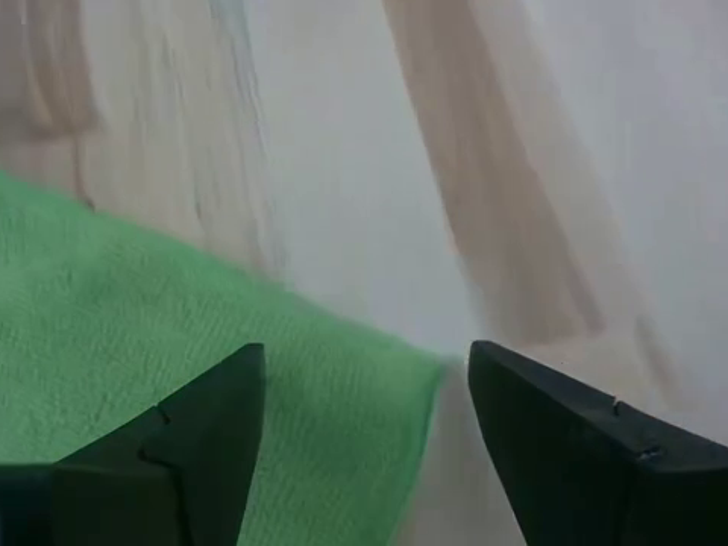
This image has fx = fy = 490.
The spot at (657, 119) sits 5.8 inches from the camera.
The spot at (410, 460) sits 4.5 inches from the camera.
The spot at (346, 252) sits 5.1 inches from the camera.
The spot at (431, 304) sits 4.9 inches from the camera.
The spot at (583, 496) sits 2.8 inches from the camera.
